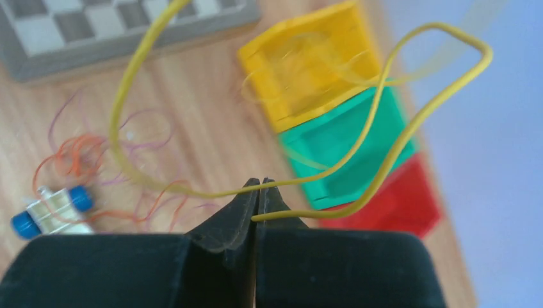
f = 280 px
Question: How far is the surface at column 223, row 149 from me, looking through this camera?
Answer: 367 mm

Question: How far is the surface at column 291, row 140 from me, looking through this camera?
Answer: 365 mm

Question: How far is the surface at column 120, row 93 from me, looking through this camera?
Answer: 315 mm

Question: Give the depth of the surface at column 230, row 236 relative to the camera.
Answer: 73 mm

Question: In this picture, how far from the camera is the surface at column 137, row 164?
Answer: 321 mm

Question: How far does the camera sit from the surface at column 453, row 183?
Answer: 535 mm

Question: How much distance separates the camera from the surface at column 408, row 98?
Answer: 536 mm

